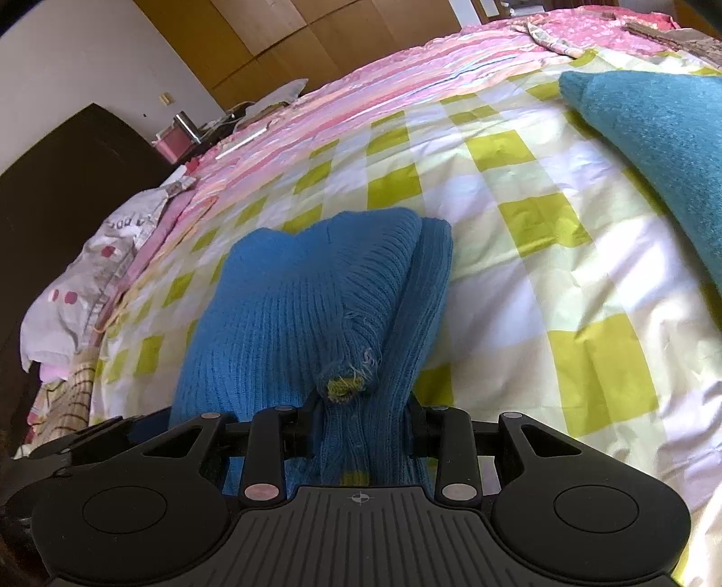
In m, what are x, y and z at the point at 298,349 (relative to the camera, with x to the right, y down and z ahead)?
(-0.029, 0.017, 0.149)

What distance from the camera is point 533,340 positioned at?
0.16 metres

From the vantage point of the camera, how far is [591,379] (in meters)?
0.14

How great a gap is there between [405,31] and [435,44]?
112.5cm

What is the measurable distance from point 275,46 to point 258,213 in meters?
1.96

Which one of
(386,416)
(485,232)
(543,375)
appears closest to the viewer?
(386,416)

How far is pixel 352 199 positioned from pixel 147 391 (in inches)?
12.41

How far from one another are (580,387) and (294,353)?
13.9 cm

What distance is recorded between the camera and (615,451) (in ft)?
0.36

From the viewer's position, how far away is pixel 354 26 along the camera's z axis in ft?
4.89

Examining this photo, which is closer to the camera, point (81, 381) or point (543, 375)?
point (543, 375)

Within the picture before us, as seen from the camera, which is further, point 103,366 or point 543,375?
point 103,366

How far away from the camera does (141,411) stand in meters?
0.31

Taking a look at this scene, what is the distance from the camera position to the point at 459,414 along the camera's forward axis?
0.09 metres

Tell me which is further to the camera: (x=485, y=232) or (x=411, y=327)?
(x=485, y=232)

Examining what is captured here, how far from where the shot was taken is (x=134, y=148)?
3.671 feet

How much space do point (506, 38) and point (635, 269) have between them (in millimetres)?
747

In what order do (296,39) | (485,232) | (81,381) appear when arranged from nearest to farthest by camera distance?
(485,232) → (81,381) → (296,39)

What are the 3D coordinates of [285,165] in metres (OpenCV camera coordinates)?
(-0.133, -0.255, 0.541)

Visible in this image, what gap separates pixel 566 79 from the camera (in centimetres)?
20.8

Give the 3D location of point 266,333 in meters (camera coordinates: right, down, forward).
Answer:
(-0.047, 0.011, 0.162)

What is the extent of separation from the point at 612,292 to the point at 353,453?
16.1cm

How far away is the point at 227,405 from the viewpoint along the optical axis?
0.14 metres
